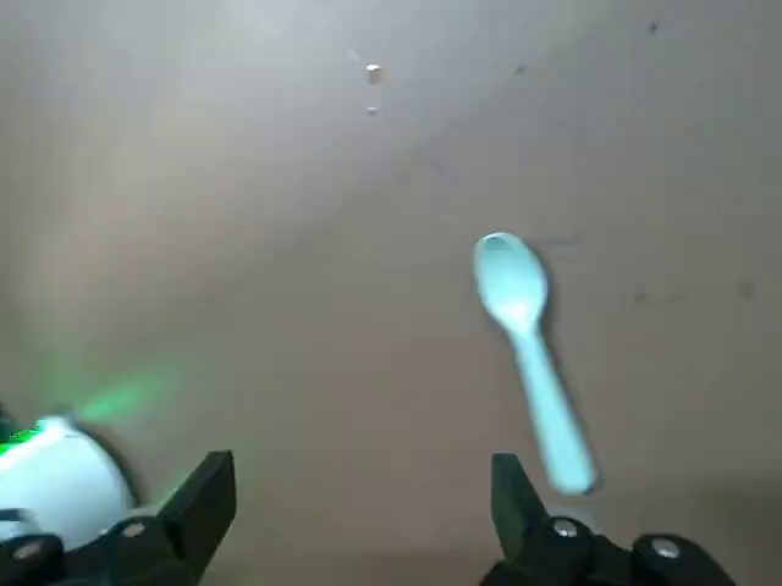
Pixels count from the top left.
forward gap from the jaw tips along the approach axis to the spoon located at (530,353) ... 11.0cm
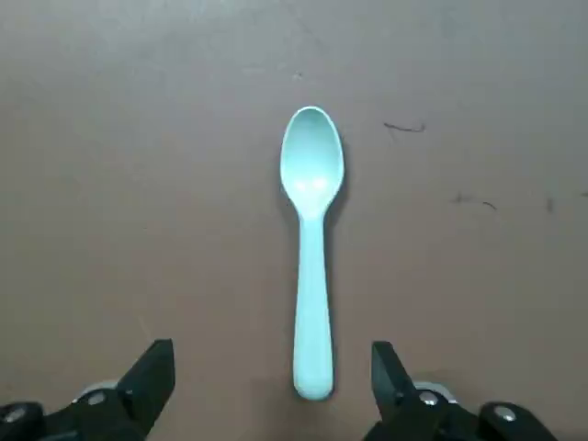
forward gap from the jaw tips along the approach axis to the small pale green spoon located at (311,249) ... 3.3cm
